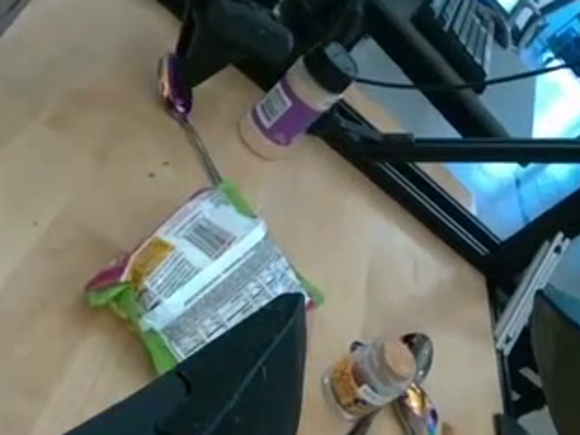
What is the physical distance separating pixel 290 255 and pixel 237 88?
0.615 feet

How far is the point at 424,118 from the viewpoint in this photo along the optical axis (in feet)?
2.789

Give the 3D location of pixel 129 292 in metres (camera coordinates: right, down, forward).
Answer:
(-0.084, 0.040, 0.335)

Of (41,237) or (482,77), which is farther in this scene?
(482,77)

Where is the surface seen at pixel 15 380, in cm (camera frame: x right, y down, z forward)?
(-12.5, 7.5, 29.5)

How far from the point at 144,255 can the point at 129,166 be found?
0.331 feet

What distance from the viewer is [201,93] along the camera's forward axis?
0.533 metres

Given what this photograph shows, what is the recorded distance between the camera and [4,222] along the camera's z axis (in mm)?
339

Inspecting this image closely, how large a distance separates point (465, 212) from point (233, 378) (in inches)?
27.11

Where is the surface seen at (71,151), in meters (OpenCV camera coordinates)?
(-0.136, -0.042, 0.397)

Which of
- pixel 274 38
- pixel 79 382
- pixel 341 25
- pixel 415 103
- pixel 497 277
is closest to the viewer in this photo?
pixel 79 382

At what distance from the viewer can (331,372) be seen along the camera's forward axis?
0.430 m

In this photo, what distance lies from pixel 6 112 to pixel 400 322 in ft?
1.131

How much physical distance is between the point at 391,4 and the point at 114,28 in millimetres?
490

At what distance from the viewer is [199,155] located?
1.581ft

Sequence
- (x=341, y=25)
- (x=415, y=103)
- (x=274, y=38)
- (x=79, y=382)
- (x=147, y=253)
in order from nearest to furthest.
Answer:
1. (x=79, y=382)
2. (x=147, y=253)
3. (x=274, y=38)
4. (x=341, y=25)
5. (x=415, y=103)

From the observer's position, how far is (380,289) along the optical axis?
542 millimetres

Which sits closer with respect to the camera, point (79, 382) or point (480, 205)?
point (79, 382)

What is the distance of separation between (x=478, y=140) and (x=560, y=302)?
1.817 feet

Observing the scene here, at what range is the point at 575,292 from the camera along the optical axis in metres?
3.312

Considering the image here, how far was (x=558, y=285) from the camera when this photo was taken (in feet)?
10.693

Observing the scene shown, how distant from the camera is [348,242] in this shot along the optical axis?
55.0 cm

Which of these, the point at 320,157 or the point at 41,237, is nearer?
the point at 41,237
